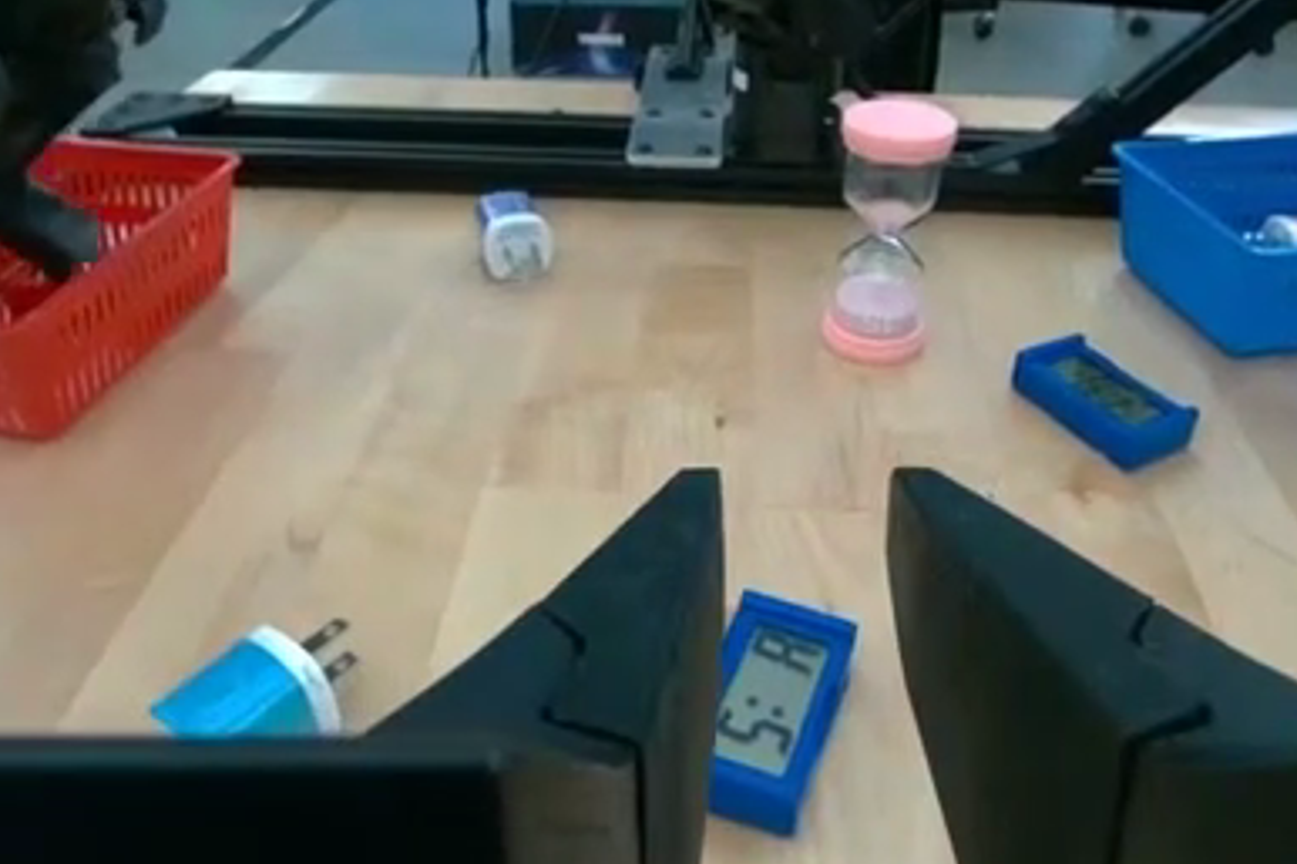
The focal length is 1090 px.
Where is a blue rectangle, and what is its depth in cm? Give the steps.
Position in the image: (774, 704)
Edge pixels: (740, 822), (801, 605)
Apparent span = √((801 - 740)² + (822 - 605)²) = 225 px
Actual span ≈ 6.2 cm
Distance = focal length × actual span / apparent span = 1090 × 6.2 / 225 = 30.0 cm
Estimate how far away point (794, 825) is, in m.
0.26
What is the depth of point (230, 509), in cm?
36.4
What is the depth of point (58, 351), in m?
0.38
